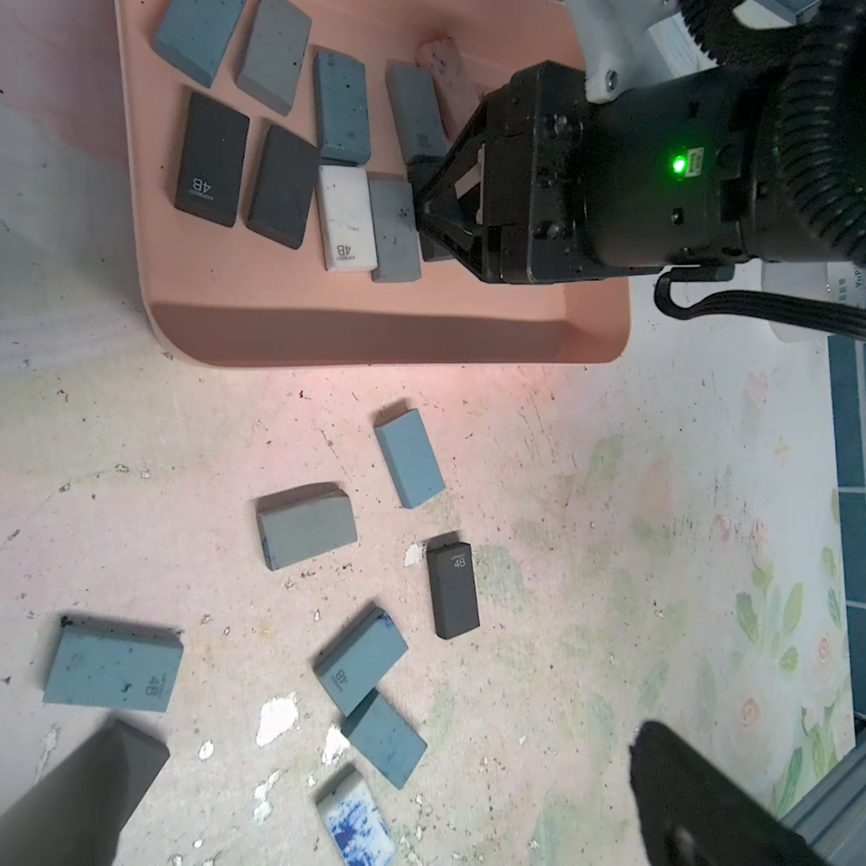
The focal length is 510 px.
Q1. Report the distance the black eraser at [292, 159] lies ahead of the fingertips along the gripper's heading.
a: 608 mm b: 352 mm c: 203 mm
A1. c

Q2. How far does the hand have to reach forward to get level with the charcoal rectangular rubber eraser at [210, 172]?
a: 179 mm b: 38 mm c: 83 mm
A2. a

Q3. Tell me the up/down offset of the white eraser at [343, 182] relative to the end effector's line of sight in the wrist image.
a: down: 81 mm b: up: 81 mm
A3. b

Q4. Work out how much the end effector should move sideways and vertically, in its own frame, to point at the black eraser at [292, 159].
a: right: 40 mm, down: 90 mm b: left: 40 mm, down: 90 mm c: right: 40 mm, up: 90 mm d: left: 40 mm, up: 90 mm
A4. d

